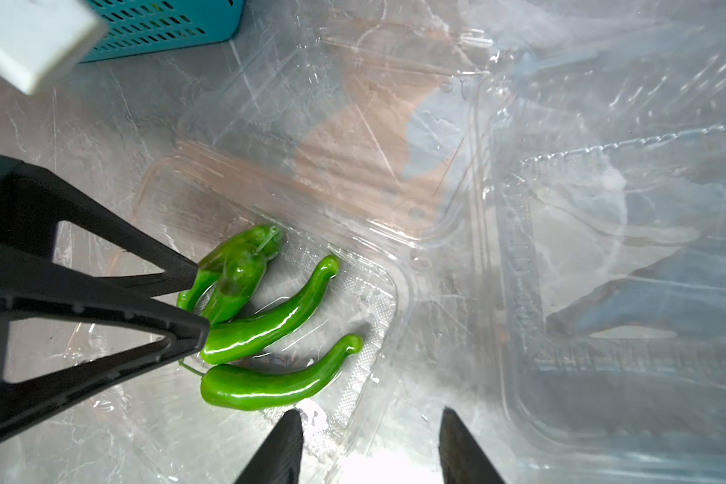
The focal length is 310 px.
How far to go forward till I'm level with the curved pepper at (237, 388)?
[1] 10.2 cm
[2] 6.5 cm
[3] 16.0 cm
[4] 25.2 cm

[2] 6.5 cm

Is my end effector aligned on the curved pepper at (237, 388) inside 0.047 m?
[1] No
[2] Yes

[1] No

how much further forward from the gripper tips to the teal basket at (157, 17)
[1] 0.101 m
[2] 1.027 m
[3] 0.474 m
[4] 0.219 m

[4] 0.219 m

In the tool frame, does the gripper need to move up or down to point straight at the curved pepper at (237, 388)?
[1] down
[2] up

[1] down

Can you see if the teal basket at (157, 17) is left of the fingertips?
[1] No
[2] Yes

[2] Yes

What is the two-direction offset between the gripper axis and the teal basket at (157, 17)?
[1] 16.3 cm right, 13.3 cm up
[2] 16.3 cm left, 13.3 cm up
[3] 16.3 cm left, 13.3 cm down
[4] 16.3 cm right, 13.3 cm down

[2] 16.3 cm left, 13.3 cm up

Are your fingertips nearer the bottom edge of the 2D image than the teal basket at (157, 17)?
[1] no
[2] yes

[2] yes

